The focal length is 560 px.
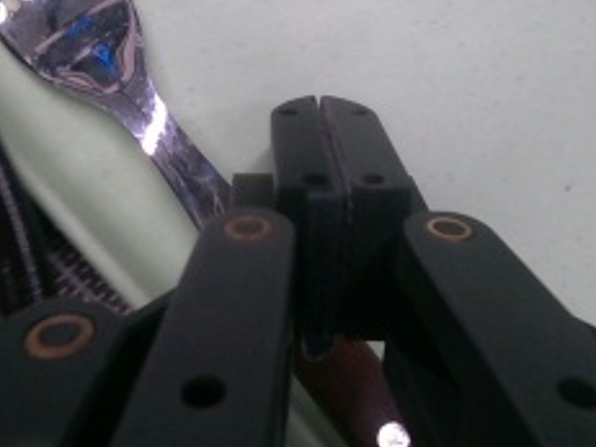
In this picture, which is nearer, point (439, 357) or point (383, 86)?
point (439, 357)

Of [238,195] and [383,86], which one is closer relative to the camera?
[238,195]

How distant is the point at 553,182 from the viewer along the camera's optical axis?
4.68 inches

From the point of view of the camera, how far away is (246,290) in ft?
0.22

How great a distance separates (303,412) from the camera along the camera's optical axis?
101 millimetres

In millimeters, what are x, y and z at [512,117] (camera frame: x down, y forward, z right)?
(-22, 117, 45)

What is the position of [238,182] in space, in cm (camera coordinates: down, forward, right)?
(-0.7, 9.2, -1.0)

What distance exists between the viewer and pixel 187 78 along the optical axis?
0.347ft

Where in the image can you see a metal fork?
(73, 16)

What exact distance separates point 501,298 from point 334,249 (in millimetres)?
25

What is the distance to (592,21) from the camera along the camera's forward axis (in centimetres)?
12.0

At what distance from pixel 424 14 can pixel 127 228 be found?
0.07 m

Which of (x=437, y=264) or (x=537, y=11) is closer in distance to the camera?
(x=437, y=264)

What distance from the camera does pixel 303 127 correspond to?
0.09 meters

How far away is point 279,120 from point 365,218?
30 mm

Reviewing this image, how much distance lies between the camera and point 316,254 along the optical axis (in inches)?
3.28

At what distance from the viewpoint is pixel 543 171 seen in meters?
0.12

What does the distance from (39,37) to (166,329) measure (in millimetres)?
69
